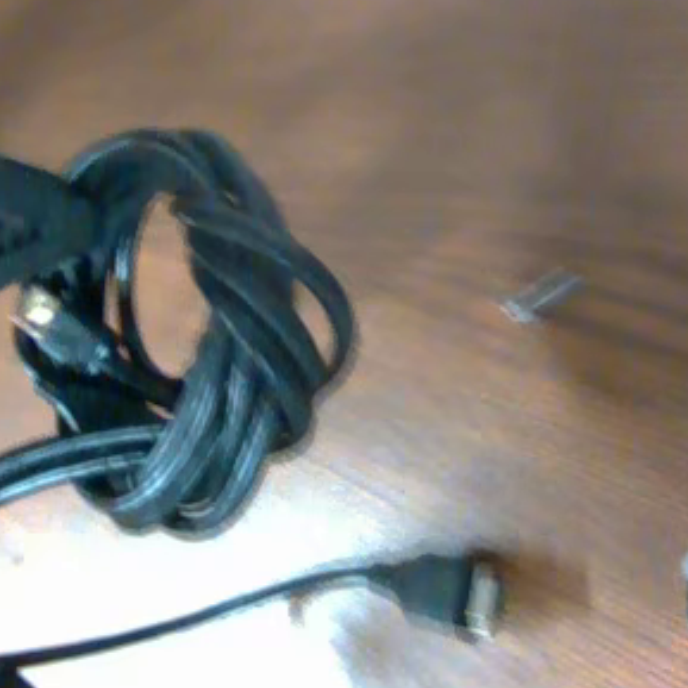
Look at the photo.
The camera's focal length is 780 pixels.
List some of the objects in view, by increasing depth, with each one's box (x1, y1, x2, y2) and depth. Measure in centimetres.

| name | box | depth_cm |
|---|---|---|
| small silver metal piece | [464, 562, 505, 640] | 22.0 |
| small silver metal piece | [500, 269, 581, 324] | 23.3 |

